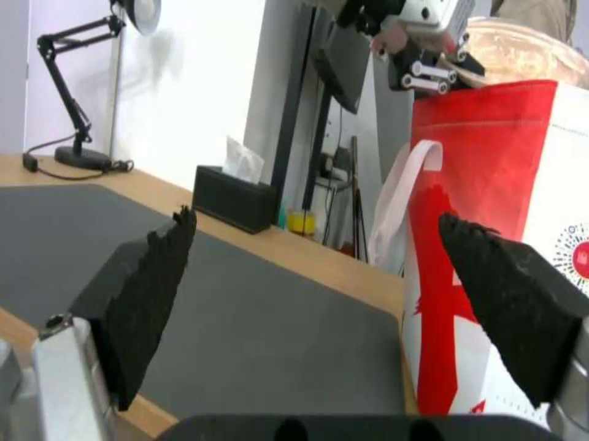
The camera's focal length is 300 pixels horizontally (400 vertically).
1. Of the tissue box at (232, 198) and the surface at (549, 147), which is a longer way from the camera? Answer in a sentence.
I think the tissue box at (232, 198).
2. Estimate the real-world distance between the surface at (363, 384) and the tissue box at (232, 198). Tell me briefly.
585 mm or so.
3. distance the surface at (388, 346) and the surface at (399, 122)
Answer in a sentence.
It comes to 1452 mm.
